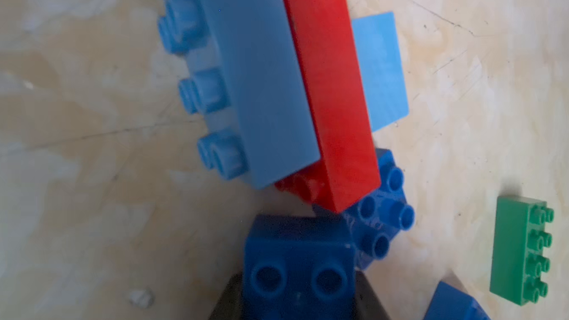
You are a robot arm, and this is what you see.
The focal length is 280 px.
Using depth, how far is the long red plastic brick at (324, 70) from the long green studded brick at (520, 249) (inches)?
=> approximately 8 inches
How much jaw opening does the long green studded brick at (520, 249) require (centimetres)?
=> approximately 3 centimetres
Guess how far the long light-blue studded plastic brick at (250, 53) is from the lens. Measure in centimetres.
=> approximately 7 centimetres
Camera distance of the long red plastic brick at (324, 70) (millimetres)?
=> approximately 77 millimetres
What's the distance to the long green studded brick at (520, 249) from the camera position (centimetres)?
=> approximately 19 centimetres
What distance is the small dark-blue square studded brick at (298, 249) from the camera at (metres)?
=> approximately 0.08 metres
